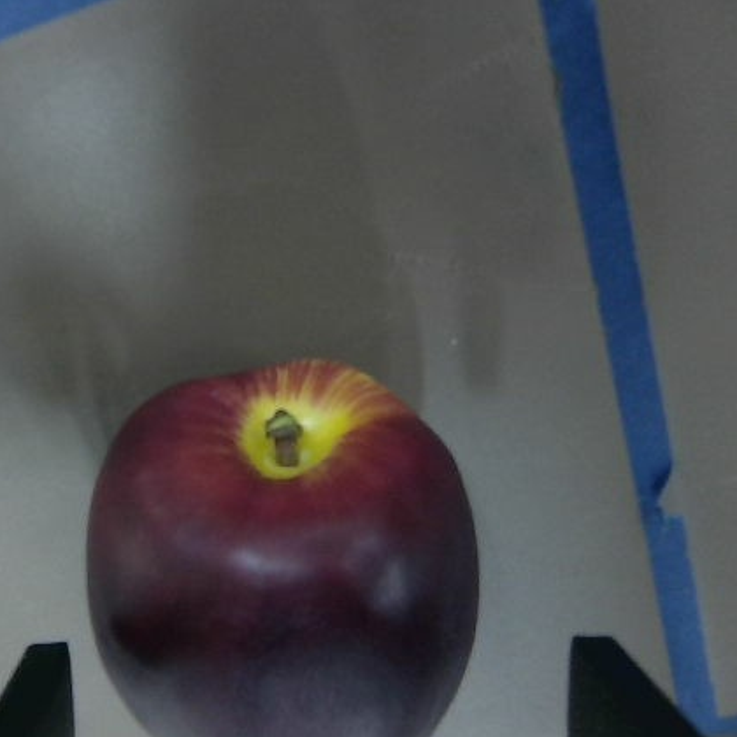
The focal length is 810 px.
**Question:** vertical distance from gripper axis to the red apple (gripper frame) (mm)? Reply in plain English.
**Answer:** For the arm to point straight at the red apple, its up/down shift in the gripper's own frame is 31 millimeters up.

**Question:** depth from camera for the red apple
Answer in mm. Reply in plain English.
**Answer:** Relative to the camera, the red apple sits at a depth of 130 millimeters.

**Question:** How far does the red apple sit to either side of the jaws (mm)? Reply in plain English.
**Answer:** Measured left/right from the fingertips, the red apple sits 7 millimeters left.

